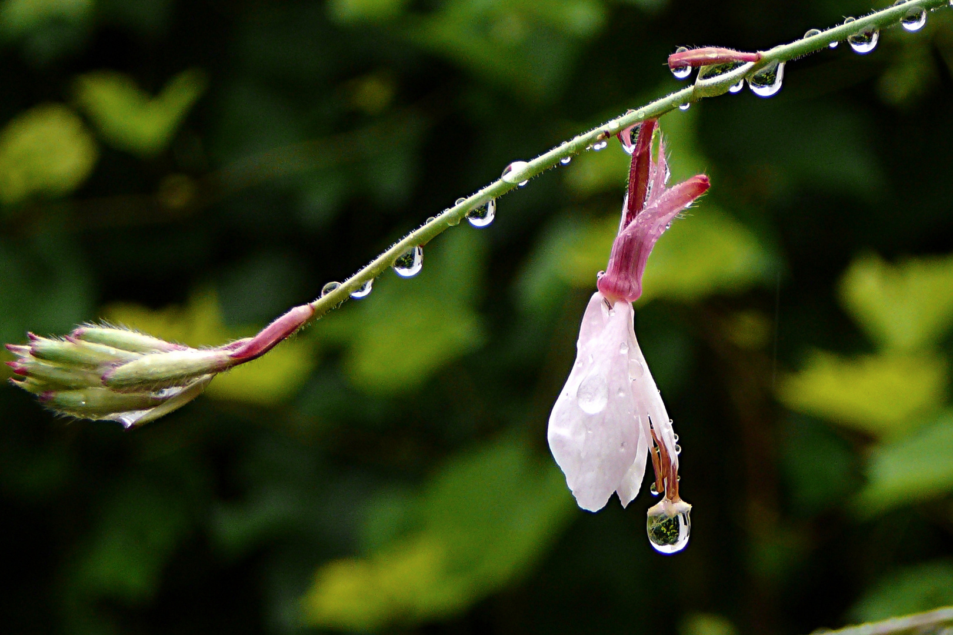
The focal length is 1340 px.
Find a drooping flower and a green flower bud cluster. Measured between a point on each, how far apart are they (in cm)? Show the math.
Drooping flower: pixel (616, 363), depth ≈ 10.1 cm
Green flower bud cluster: pixel (115, 373), depth ≈ 9.7 cm
Difference across the image ≈ 3.7 cm
Depth difference = 10.1 - 9.7 = 0.4 cm
Distance = √(difference across the image² + depth difference²) = √(3.7² + 0.4²) = 3.7 cm
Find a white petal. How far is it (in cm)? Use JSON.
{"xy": [597, 407], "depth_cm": 9.9}
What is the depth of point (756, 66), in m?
0.096
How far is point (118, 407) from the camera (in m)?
0.098
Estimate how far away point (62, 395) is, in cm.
9.7
